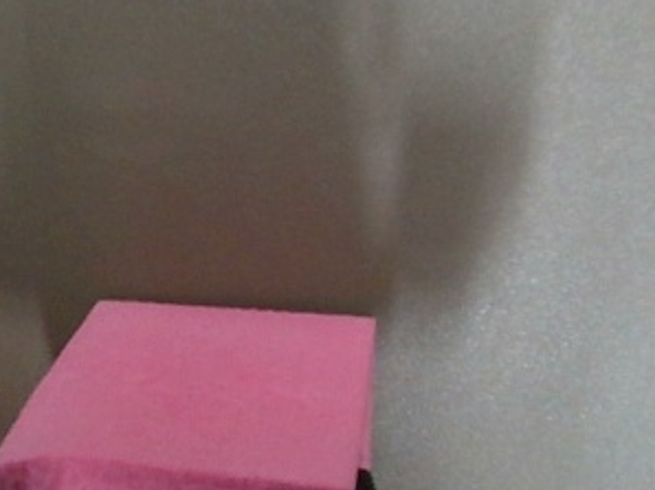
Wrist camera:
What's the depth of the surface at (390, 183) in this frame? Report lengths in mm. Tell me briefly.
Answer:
Relative to the camera, the surface at (390, 183) sits at a depth of 170 mm.
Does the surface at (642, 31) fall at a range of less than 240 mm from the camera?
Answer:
yes
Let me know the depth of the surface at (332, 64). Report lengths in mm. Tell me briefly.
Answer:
The distance from the camera to the surface at (332, 64) is 163 mm.
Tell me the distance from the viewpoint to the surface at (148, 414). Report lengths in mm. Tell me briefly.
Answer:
In this image, the depth of the surface at (148, 414) is roughly 139 mm.
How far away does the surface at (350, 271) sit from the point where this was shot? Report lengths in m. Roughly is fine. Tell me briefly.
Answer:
Along the camera's viewing axis, the surface at (350, 271) is 0.18 m out.
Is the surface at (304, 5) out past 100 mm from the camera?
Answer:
yes
